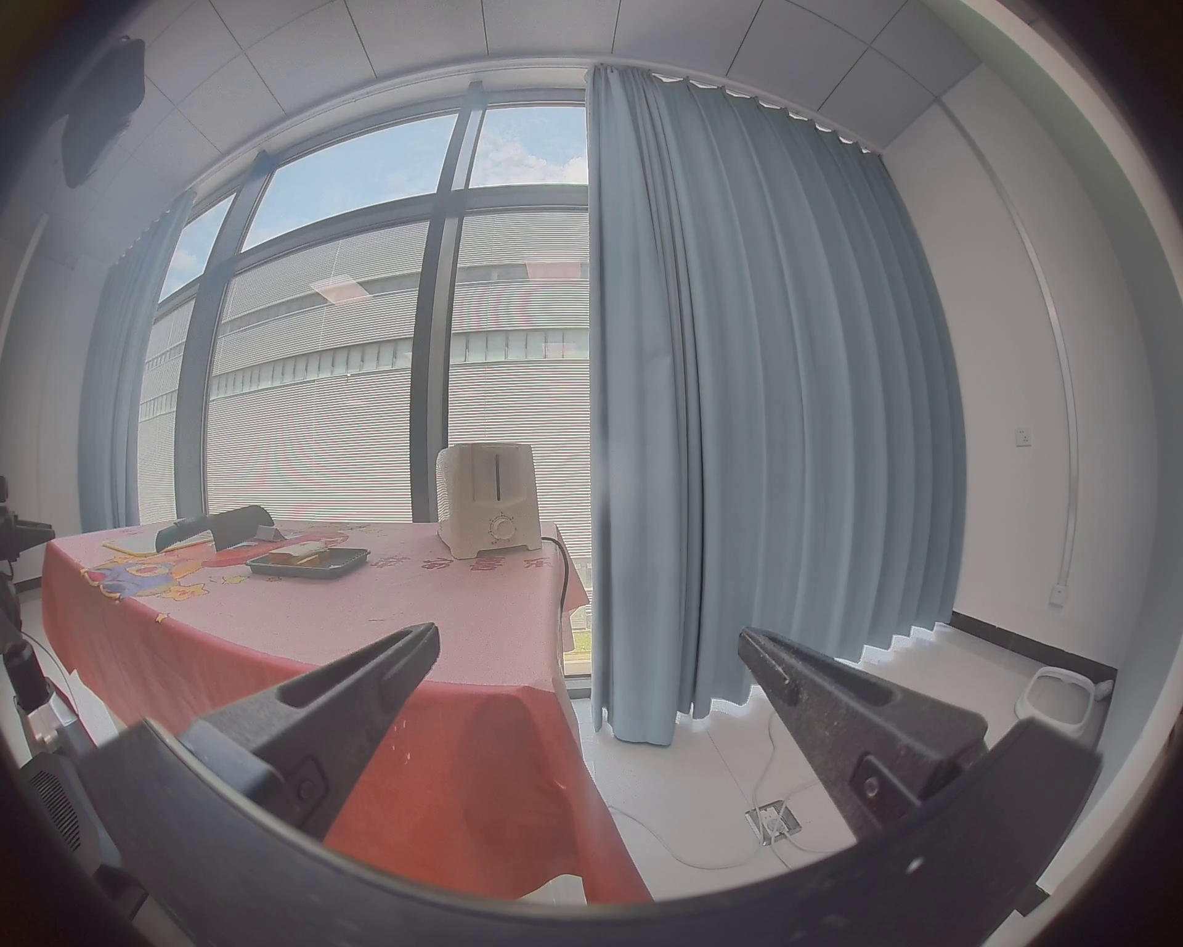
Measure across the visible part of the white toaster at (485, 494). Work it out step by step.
Physical size ~ 15.2 cm
Opposite edges: (481, 442), (491, 549)
Size in the image = sqrt((491 - 481)**2 + (549 - 442)**2) = 107 px
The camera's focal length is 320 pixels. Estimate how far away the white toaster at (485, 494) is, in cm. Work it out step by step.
Distance from the camera = focal length * physical size / size in the image = 320 * 15.2 / 107 = 45.5 cm
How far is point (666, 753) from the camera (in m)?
0.804
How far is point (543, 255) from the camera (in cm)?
104.5
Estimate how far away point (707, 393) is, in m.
0.894
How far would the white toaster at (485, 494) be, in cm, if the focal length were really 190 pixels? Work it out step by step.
Distance from the camera = focal length * physical size / size in the image = 190 * 15.2 / 107 = 27.0 cm
